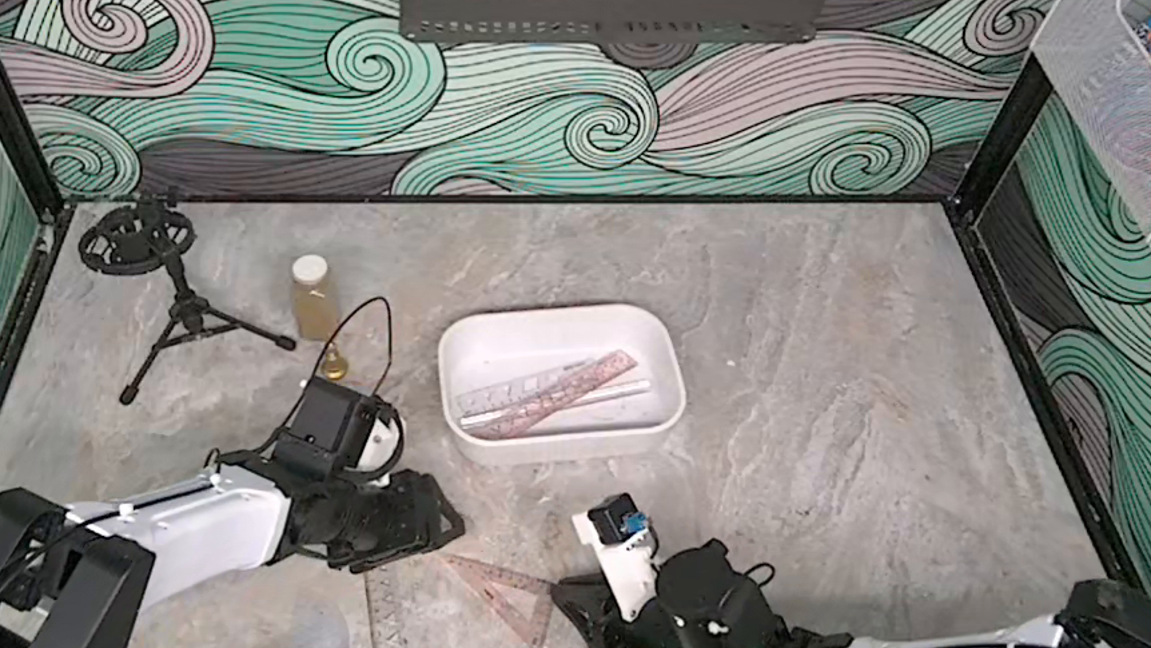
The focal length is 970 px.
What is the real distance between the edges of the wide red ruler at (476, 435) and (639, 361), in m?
0.202
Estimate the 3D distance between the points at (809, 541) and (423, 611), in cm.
38.0
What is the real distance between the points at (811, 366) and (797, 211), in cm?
24.7
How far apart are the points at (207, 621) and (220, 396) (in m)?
0.249
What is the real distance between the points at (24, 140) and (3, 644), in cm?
83.6
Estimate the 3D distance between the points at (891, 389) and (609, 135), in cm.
44.3
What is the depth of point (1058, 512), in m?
0.962
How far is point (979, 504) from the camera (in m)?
0.979
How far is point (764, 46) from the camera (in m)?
1.119
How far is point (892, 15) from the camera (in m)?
1.078
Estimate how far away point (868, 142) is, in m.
1.220
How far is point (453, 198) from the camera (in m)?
1.258
